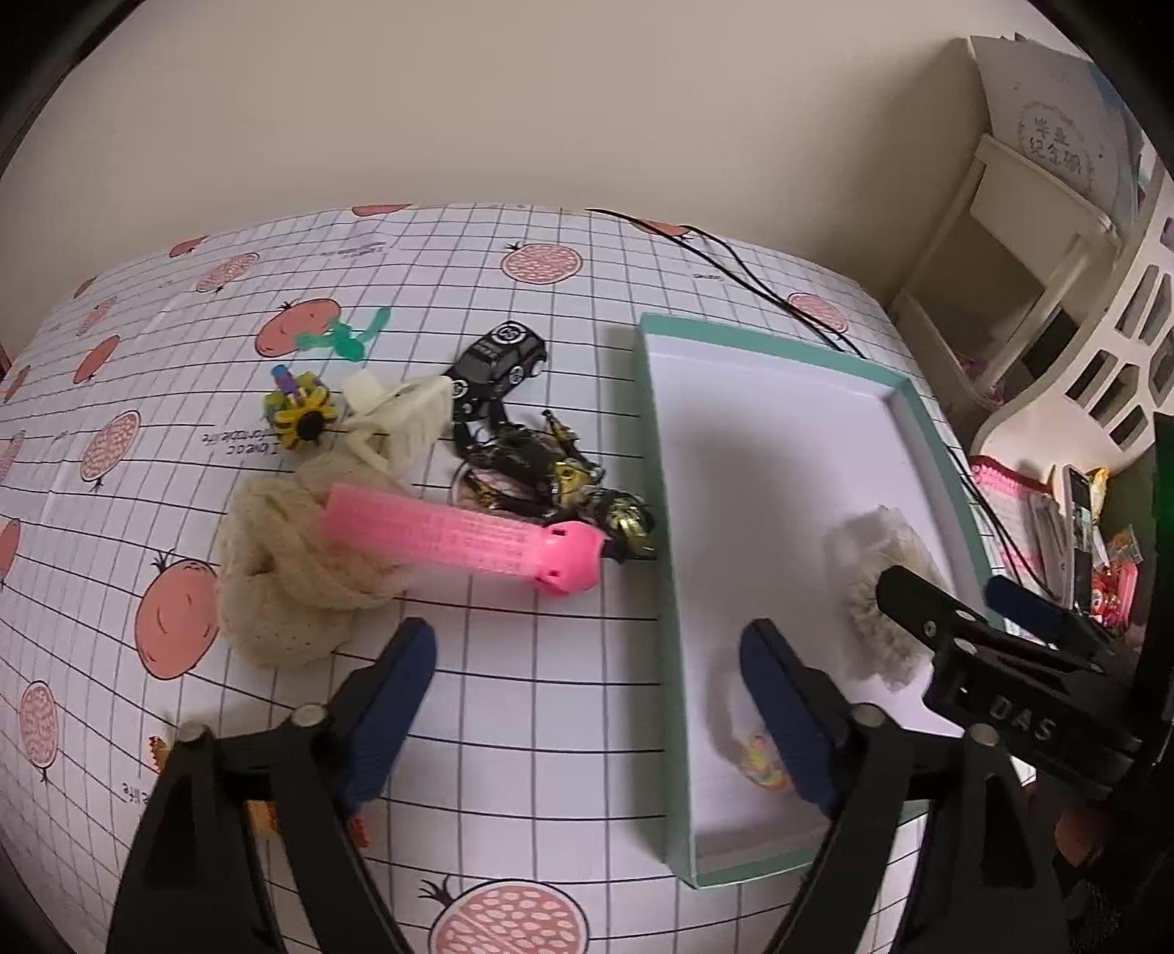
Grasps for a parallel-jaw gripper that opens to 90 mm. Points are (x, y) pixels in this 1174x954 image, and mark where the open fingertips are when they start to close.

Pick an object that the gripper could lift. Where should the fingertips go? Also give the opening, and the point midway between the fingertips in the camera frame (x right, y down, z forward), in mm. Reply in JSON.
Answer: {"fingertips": [[260, 445], [346, 392]], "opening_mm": 58, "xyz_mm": [-157, -48, 212]}

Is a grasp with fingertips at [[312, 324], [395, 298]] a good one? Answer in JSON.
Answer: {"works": false, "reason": "misses"}

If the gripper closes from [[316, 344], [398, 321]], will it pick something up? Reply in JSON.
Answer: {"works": true}

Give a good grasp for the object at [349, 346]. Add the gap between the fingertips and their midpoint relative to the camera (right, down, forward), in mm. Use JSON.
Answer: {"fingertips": [[313, 352], [403, 323]], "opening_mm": 64, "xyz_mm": [-150, -111, 255]}

